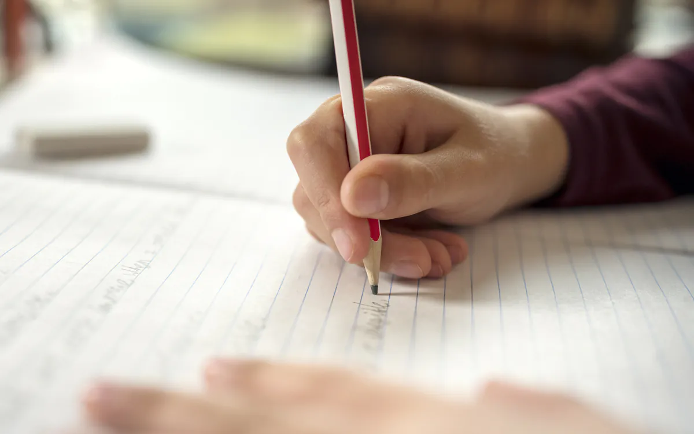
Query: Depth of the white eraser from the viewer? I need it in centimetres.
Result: 35.2 cm
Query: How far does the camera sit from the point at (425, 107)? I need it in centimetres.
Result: 27.6 cm
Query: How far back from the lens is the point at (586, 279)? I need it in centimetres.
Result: 26.5 cm
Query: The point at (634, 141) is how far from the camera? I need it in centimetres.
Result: 33.3 cm
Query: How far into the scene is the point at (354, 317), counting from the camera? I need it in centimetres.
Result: 24.1 cm
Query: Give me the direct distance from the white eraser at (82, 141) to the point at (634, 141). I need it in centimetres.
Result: 20.4 cm
